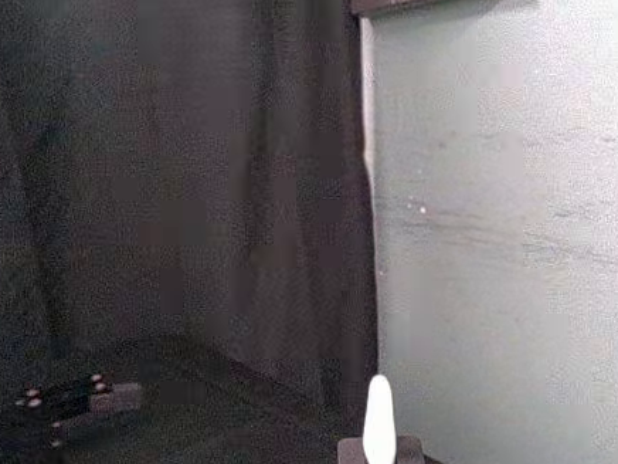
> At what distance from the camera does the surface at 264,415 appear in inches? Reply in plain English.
From where the picture was taken, the surface at 264,415 is about 23.7 inches away.
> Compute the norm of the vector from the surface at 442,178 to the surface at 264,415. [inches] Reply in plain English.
A straight line from the surface at 442,178 to the surface at 264,415 would be 16.8 inches long.
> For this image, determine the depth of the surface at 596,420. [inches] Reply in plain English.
The range from the camera to the surface at 596,420 is 27.0 inches.
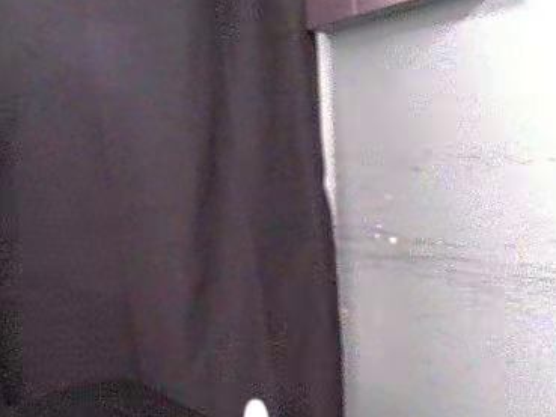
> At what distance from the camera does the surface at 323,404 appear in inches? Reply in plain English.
From where the picture was taken, the surface at 323,404 is about 34.7 inches away.
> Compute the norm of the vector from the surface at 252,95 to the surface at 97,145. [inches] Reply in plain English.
A straight line from the surface at 252,95 to the surface at 97,145 would be 9.0 inches long.
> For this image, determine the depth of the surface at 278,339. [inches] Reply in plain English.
The range from the camera to the surface at 278,339 is 35.0 inches.
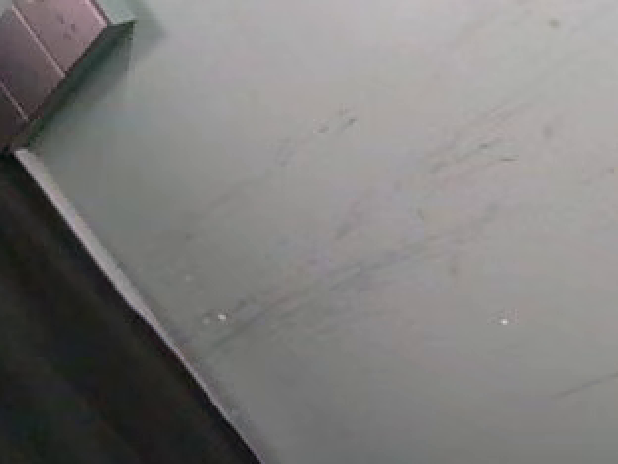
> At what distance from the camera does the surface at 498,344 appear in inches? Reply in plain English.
From where the picture was taken, the surface at 498,344 is about 29.5 inches away.
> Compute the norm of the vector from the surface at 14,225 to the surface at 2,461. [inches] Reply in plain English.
A straight line from the surface at 14,225 to the surface at 2,461 would be 10.7 inches long.
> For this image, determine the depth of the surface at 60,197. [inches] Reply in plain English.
The range from the camera to the surface at 60,197 is 38.7 inches.
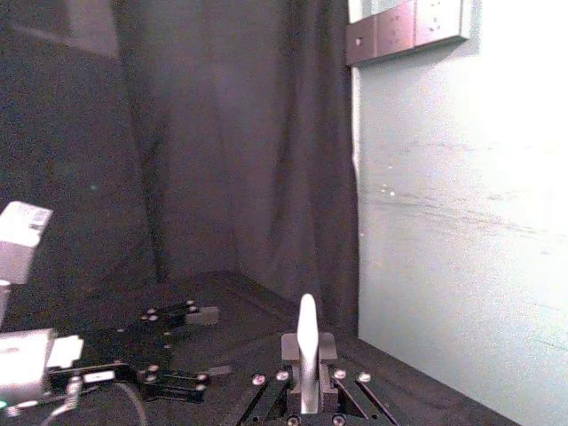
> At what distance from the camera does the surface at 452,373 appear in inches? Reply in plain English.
From where the picture was taken, the surface at 452,373 is about 29.6 inches away.
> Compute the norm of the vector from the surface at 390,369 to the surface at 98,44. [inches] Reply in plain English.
A straight line from the surface at 390,369 to the surface at 98,44 would be 28.8 inches long.
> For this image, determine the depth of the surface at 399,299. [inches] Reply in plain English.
The range from the camera to the surface at 399,299 is 32.8 inches.
